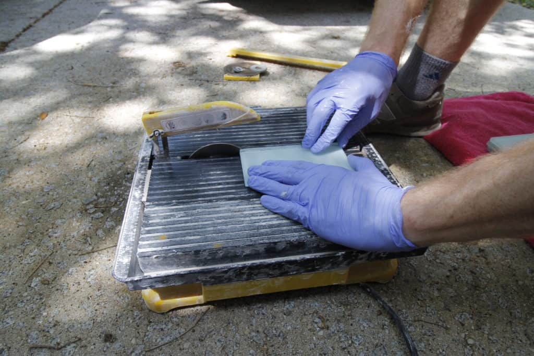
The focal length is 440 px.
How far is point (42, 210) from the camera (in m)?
0.674
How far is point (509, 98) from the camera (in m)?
0.936
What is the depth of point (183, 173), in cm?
59.6
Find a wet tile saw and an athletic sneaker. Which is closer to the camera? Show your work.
Wet tile saw: pixel (226, 215), depth: about 53.8 cm
Athletic sneaker: pixel (408, 114), depth: about 84.6 cm
Comparison: 53.8 < 84.6
Answer: wet tile saw
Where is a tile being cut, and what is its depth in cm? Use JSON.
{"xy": [291, 155], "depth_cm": 63.1}
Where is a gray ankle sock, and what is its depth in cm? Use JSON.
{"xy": [423, 74], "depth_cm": 80.5}
